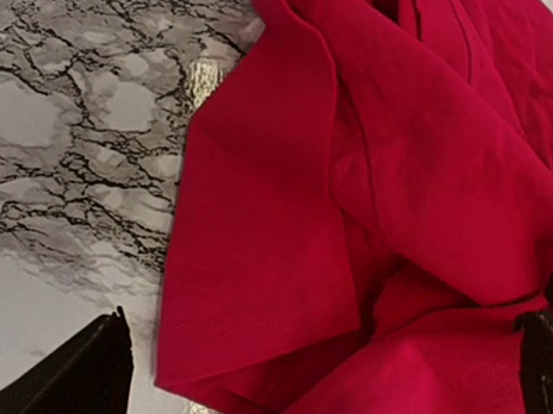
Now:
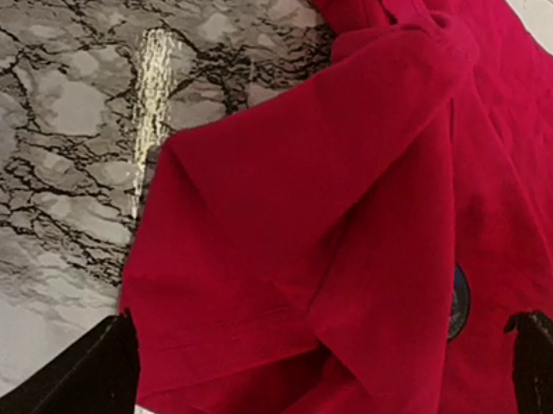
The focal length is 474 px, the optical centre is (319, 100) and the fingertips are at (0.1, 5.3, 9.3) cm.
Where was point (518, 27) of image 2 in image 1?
[551, 20]
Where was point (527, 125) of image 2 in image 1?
out of view
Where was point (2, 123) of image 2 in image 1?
[57, 121]
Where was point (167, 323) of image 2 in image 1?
[208, 310]
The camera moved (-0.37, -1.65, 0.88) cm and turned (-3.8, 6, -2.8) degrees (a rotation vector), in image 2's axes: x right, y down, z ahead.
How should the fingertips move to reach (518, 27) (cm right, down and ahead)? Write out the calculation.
Same point in image 1: (551, 20)
Lens distortion: large, but it mostly cancels out here
Without the rotation = (551, 20) rotated by (3.8, -6, 2.8) degrees = (499, 2)
Shift in y = 2 - 27 = -25 px
Pixels from centre = 2 - 100 = -98 px
Depth = (focal length · move down - pixels from centre · move ahead) / shift = (474 · (-1.65) - (-98) · 0.88) / (-25) = (-782.1 - (-86.24)) / (-25) = -695.86 / (-25) = 27.8 cm
Right of the camera ≈ 12.5 cm
Down from the camera ≈ -4.6 cm
Offset = (right, down, depth) - fingertips = (12.5, -4.6, 27.8) - (0.1, 5.3, 9.3) = (12.4, -9.9, 18.5) cm
Would the fingertips close on that exact spot? no
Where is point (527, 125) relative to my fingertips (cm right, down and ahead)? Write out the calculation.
Same point in image 1: out of view, so can't triangulate
Estimated depth ≈ 27.8 cm
Right of the camera ≈ 13.0 cm
Down from the camera ≈ 1.6 cm
Offset = (right, down, depth) - fingertips = (13.0, 1.6, 27.8) - (0.1, 5.3, 9.3) = (12.9, -3.7, 18.5) cm
Would the fingertips close on that exact spot? no
